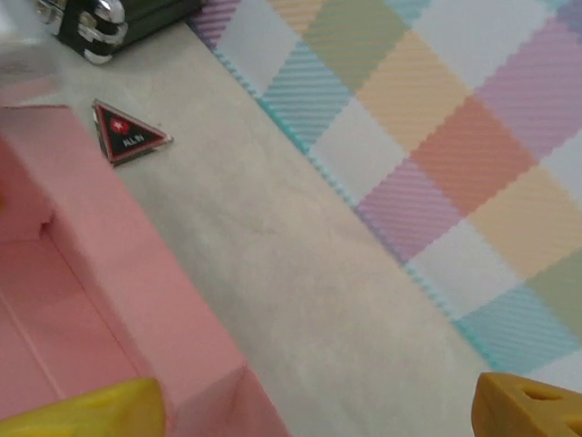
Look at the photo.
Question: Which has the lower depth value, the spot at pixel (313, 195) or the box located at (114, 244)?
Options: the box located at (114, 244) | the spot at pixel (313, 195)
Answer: the box located at (114, 244)

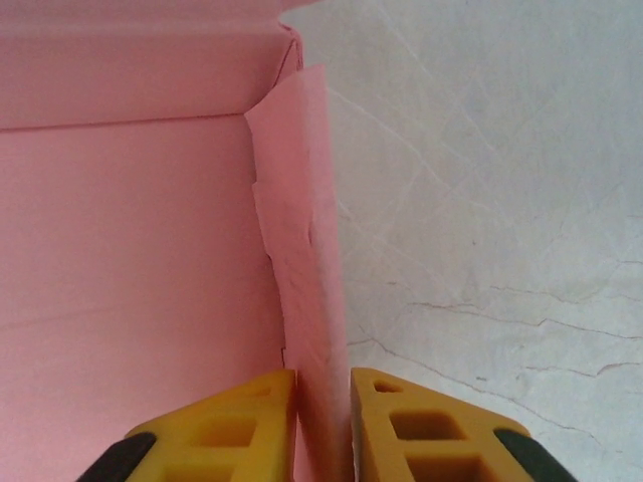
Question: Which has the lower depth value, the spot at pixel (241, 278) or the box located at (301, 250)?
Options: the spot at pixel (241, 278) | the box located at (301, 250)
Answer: the box located at (301, 250)

